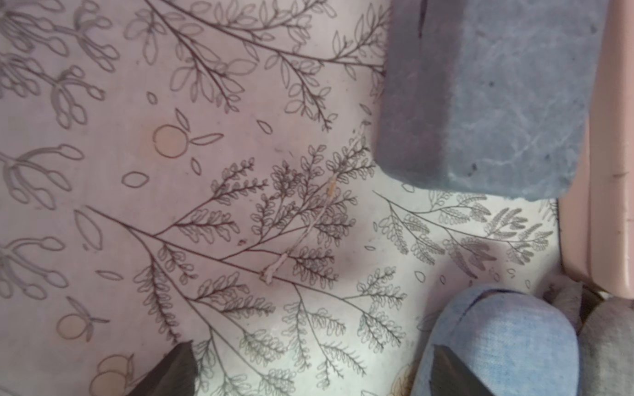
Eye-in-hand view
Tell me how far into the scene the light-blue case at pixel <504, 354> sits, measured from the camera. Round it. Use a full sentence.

The distance from the camera to the light-blue case at pixel <504, 354> is 4 inches.

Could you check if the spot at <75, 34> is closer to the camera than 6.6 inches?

Yes

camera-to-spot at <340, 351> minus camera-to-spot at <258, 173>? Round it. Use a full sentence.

Along the viewing axis, the spot at <340, 351> lies beyond the spot at <258, 173> by 1 inch.

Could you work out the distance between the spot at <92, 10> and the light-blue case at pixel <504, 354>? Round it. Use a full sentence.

The estimated distance from the light-blue case at pixel <504, 354> to the spot at <92, 10> is 6 inches.

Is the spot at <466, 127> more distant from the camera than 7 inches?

No

